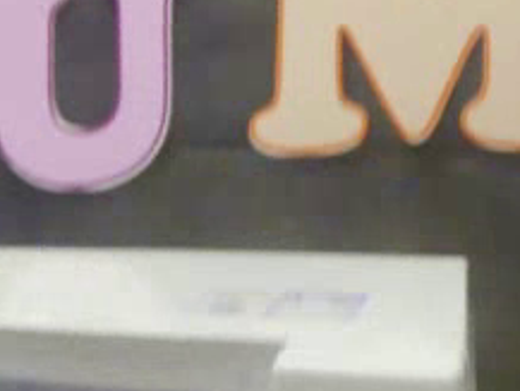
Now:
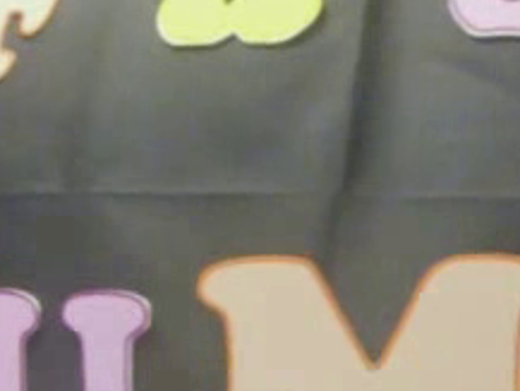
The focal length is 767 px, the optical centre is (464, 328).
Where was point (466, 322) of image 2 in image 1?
out of view
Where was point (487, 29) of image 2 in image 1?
out of view
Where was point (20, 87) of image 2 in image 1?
out of view
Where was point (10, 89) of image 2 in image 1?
out of view
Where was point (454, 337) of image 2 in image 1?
out of view
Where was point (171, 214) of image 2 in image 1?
out of view
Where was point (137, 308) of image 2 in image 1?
out of view
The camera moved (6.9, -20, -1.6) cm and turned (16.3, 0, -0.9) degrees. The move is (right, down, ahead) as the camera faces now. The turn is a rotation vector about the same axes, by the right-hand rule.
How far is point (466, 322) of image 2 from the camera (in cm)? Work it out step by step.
In image 1: out of view, so can't triangulate
Estimated depth ≈ 81.7 cm
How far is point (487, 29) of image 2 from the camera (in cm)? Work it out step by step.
In image 1: out of view, so can't triangulate
Estimated depth ≈ 82.7 cm
